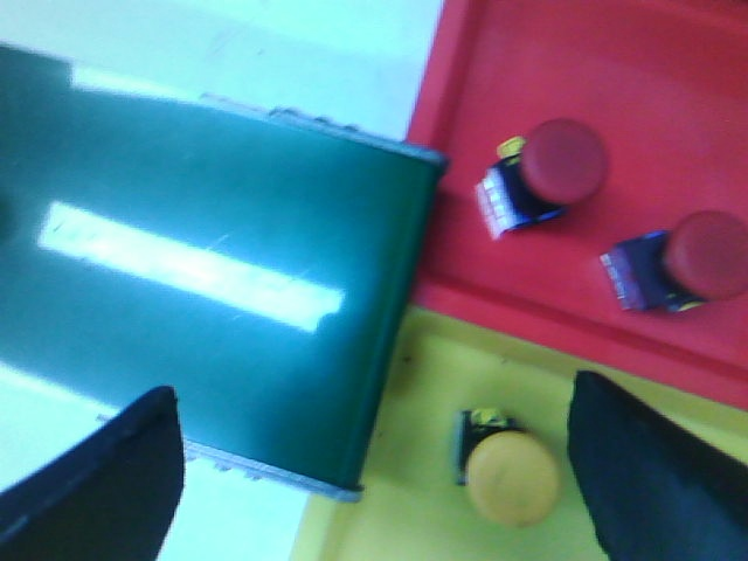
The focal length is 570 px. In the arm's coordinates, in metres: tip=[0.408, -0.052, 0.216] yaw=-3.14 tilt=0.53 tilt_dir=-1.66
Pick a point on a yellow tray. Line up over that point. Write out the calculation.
Yellow tray: at (452, 365)
Going straight down, the gripper lands at: (367, 395)
Error right in the image ≈ 0.048 m
Error up in the image ≈ 0.012 m
Image right, in the arm's axes = (cos(yaw), sin(yaw)) = (cos(-3.14), sin(-3.14)) = (-1.000, -0.002)
Image up, in the arm's axes = (-sin(yaw), cos(yaw)) = (0.002, -1.000)
Move = error right · image right + error up · image up = 0.048 · (-1.000, -0.002) + 0.012 · (0.002, -1.000) = (-0.048, -0.012) m
Goal = tip + move = (0.408, -0.052) + (-0.048, -0.012) = (0.360, -0.064) m
Length of the move = √((-0.048)² + (-0.012)²) = 0.049 m
Already lined up (within 0.02 m)? 0.049 ≥ 0.02, so no
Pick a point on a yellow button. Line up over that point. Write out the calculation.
Yellow button: at (512, 470)
Going straight down, the gripper lands at: (367, 395)
Error right in the image ≈ 0.058 m
Error up in the image ≈ -0.031 m
Image right, in the arm's axes = (cos(yaw), sin(yaw)) = (cos(-3.14), sin(-3.14)) = (-1.000, -0.002)
Image up, in the arm's axes = (-sin(yaw), cos(yaw)) = (0.002, -1.000)
Move = error right · image right + error up · image up = 0.058 · (-1.000, -0.002) + (-0.031) · (0.002, -1.000) = (-0.058, 0.031) m
Goal = tip + move = (0.408, -0.052) + (-0.058, 0.031) = (0.350, -0.021) m
Length of the move = √((-0.058)² + 0.031²) = 0.066 m
Already lined up (within 0.02 m)? 0.066 ≥ 0.02, so no
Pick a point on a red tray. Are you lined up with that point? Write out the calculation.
Red tray: at (652, 70)
Going straight down, the gripper lands at: (367, 395)
Error right in the image ≈ 0.168 m
Error up in the image ≈ 0.177 m
Image right, in the arm's axes = (cos(yaw), sin(yaw)) = (cos(-3.14), sin(-3.14)) = (-1.000, -0.002)
Image up, in the arm's axes = (-sin(yaw), cos(yaw)) = (0.002, -1.000)
Move = error right · image right + error up · image up = 0.168 · (-1.000, -0.002) + 0.177 · (0.002, -1.000) = (-0.168, -0.177) m
Goal = tip + move = (0.408, -0.052) + (-0.168, -0.177) = (0.240, -0.229) m
Length of the move = √((-0.168)² + (-0.177)²) = 0.244 m
Lined up (within 0.02 m)? 0.244 ≥ 0.02, so no
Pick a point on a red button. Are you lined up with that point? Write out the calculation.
Red button: at (565, 157)
Going straight down, the gripper lands at: (367, 395)
Error right in the image ≈ 0.085 m
Error up in the image ≈ 0.098 m
Image right, in the arm's axes = (cos(yaw), sin(yaw)) = (cos(-3.14), sin(-3.14)) = (-1.000, -0.002)
Image up, in the arm's axes = (-sin(yaw), cos(yaw)) = (0.002, -1.000)
Move = error right · image right + error up · image up = 0.085 · (-1.000, -0.002) + 0.098 · (0.002, -1.000) = (-0.085, -0.098) m
Goal = tip + move = (0.408, -0.052) + (-0.085, -0.098) = (0.323, -0.150) m
Length of the move = √((-0.085)² + (-0.098)²) = 0.130 m
Lined up (within 0.02 m)? 0.130 ≥ 0.02, so no
